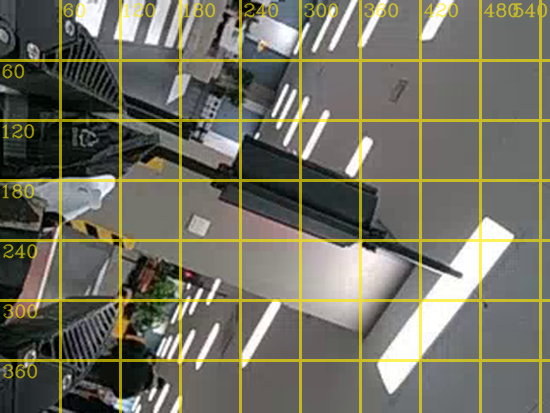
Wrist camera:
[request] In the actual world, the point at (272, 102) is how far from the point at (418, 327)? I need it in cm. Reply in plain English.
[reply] The distance is about 892cm.
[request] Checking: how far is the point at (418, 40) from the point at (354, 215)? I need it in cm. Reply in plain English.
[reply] About 309cm, straight-line.
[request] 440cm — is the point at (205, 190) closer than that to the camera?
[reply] yes
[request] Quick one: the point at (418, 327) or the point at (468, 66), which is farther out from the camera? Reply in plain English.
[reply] The point at (468, 66), it's more distant.
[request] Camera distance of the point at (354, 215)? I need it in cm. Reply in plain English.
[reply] 176cm from the camera.
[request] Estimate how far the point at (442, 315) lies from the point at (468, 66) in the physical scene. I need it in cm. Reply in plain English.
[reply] Looks like 197cm.
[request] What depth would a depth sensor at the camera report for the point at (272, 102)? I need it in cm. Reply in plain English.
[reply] Approximately 1045cm.
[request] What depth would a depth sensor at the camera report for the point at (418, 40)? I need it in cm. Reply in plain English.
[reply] Maybe 400cm.
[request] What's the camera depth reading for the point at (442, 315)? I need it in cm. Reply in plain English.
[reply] About 224cm from the camera.
